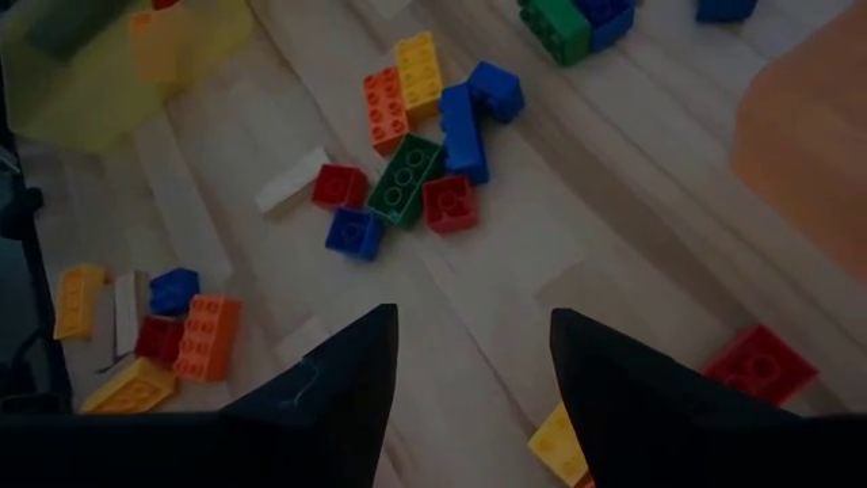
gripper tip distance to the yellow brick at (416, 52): 290 mm
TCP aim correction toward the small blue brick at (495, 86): right 28 mm, then up 53 mm
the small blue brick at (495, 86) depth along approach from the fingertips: 221 mm
